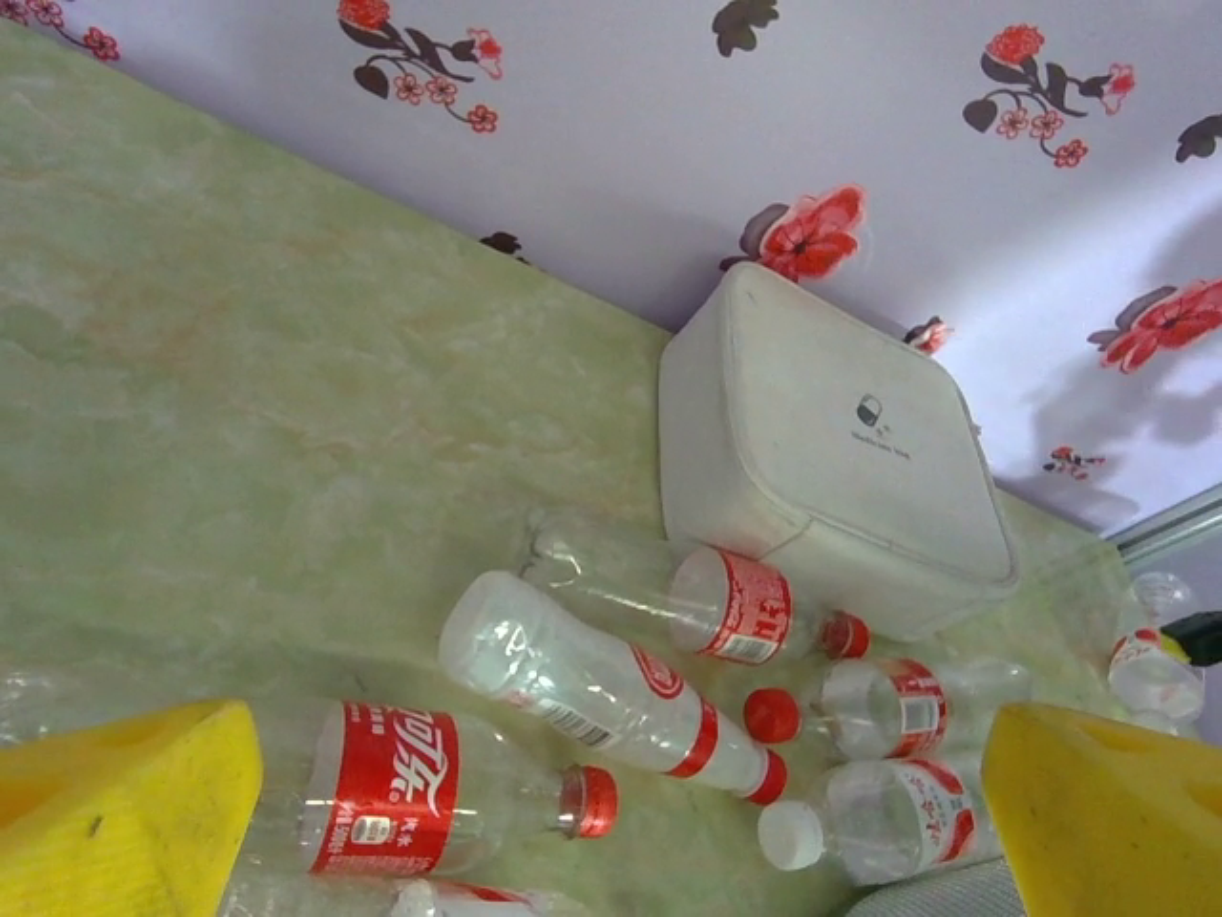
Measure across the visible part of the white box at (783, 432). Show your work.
Real size ≈ 28.4 cm
Opposite edges: (661, 376), (1011, 538)
Size in the image = sqrt((1011 - 661)^2 + (538 - 376)^2) = 386 px
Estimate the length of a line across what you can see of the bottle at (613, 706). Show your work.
Real size ≈ 5.2 cm
Opposite edges: (591, 746), (645, 651)
Size in the image = sqrt((645 - 591)^2 + (746 - 651)^2) = 109 px
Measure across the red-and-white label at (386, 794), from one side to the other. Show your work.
Real size ≈ 4.4 cm
Opposite edges: (338, 785), (454, 808)
Size in the image = sqrt((454 - 338)^2 + (808 - 785)^2) = 118 px
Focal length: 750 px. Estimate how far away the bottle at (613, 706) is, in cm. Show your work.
Distance = focal length * real size / size in the image = 750 * 5.2 / 109 = 35.8 cm
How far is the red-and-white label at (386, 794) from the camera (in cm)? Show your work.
Distance = focal length * real size / size in the image = 750 * 4.4 / 118 = 28.0 cm
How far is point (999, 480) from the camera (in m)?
0.808
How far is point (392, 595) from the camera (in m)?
0.383
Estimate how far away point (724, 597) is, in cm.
42.0
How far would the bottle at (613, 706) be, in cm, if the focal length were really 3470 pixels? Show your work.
Distance = focal length * real size / size in the image = 3470 * 5.2 / 109 = 165.5 cm
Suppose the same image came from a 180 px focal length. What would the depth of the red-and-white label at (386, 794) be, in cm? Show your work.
Distance = focal length * real size / size in the image = 180 * 4.4 / 118 = 6.7 cm
